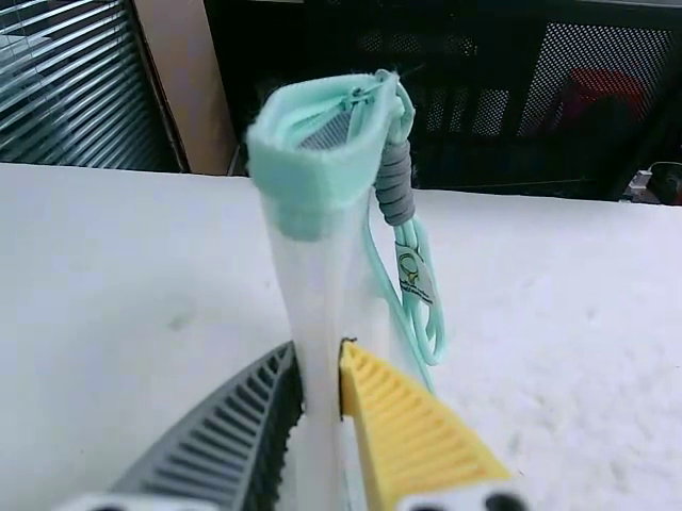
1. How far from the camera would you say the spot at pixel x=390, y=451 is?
3.9 inches.
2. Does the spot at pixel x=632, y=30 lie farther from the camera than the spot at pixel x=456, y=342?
Yep.
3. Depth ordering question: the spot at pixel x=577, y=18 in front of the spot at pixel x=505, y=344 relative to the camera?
Nope.
